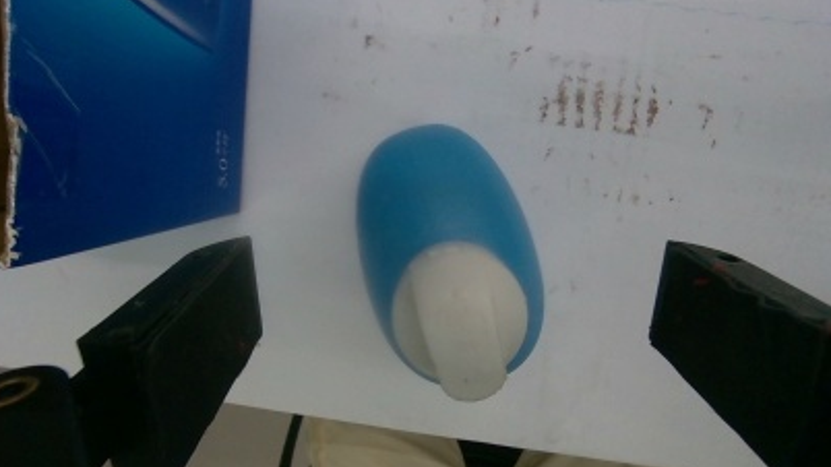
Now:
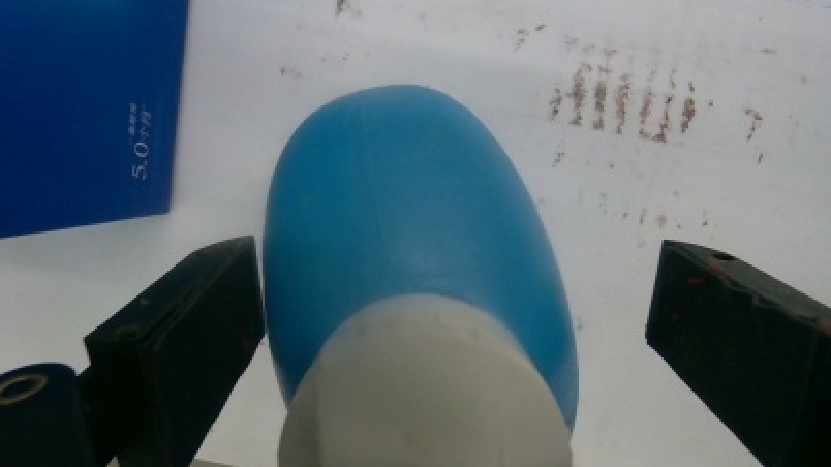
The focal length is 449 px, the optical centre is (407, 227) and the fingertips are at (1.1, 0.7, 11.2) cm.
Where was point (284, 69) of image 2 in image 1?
[325, 93]
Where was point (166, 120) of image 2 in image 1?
[236, 140]
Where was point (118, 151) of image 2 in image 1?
[205, 168]
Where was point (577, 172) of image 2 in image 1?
[564, 163]
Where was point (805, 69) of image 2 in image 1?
[746, 69]
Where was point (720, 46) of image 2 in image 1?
[675, 55]
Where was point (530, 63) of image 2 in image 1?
[522, 77]
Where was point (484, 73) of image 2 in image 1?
[486, 87]
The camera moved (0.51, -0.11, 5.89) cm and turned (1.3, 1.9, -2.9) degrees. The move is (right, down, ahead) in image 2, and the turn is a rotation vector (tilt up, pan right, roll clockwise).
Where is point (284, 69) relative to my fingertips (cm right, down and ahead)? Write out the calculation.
In image 1: (325, 93)
Lens distortion: small
Corrected for the turn = (325, 93) rotated by (-1.3, -1.9, 2.9) degrees = (317, 99)
Parallax in x = 317 - 284 = 33 px
Pixels from centre = 317 - 407 = -90 px
Depth = (focal length * move right - pixels from centre * move ahead) / parallax = (449 * 0.51 - (-90) * 5.89) / 33 = (228.99 - (-530.1)) / 33 = 759.09 / 33 = 23.0 cm
Right of the camera = (x - centre x) * depth / focal length = (284 - 407) * 23.0 / 449 = -6.3 cm
Down from the camera = (y - centre y) * depth / focal length = (69 - 227) * 23.0 / 449 = -8.1 cm
Offset = (right, down, depth) - fingertips = (-6.3, -8.1, 23.0) - (1.1, 0.7, 11.2) = (-7.4, -8.8, 11.8) cm
Would closing now pinch that exact spot? no
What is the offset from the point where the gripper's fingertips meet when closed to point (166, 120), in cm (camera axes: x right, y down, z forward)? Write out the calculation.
In image 1: (236, 140)
Lens distortion: small
Corrected for the turn = (236, 140) rotated by (-1.3, -1.9, 2.9) degrees = (224, 140)
Parallax in x = 224 - 166 = 58 px
Pixels from centre = 224 - 407 = -183 px
Depth = (focal length * move right - pixels from centre * move ahead) / parallax = (449 * 0.51 - (-183) * 5.89) / 58 = (228.99 - (-1077.87)) / 58 = 1306.86 / 58 = 22.5 cm
Right of the camera = (x - centre x) * depth / focal length = (166 - 407) * 22.5 / 449 = -12.1 cm
Down from the camera = (y - centre y) * depth / focal length = (120 - 227) * 22.5 / 449 = -5.4 cm
Offset = (right, down, depth) - fingertips = (-12.1, -5.4, 22.5) - (1.1, 0.7, 11.2) = (-13.2, -6.1, 11.3) cm
Would closing now pinch that exact spot? no
